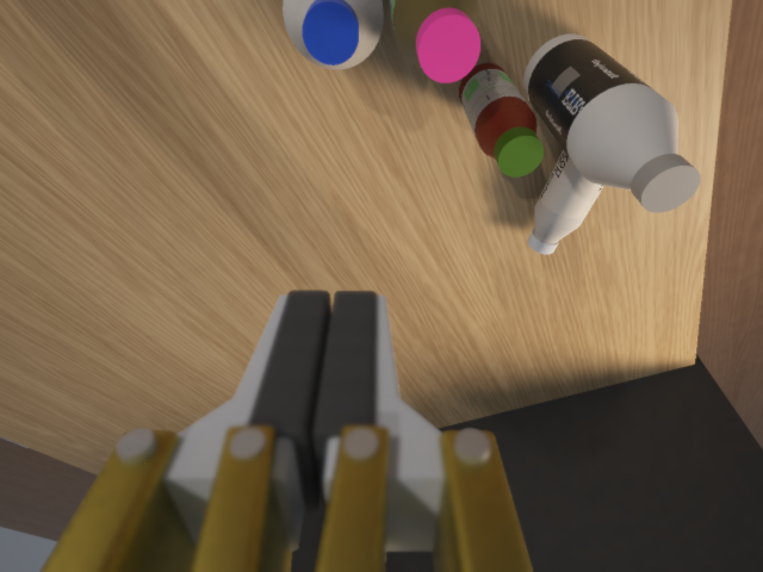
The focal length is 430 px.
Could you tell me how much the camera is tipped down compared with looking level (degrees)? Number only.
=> 45
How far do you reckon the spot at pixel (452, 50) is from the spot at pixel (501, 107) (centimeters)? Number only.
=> 10.2
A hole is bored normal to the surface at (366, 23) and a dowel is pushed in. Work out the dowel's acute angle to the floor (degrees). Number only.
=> 34
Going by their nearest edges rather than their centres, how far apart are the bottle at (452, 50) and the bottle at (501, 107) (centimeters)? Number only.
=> 5.1
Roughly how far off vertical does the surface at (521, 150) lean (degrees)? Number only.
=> 90
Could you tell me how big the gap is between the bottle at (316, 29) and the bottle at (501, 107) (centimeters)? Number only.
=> 9.0
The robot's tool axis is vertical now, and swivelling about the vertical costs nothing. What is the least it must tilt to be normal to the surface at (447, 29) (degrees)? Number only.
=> 0
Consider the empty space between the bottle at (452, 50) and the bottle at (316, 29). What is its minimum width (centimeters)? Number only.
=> 0.5
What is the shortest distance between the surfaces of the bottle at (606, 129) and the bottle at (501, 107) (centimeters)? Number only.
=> 1.3
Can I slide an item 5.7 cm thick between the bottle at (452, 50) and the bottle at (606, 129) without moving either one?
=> yes
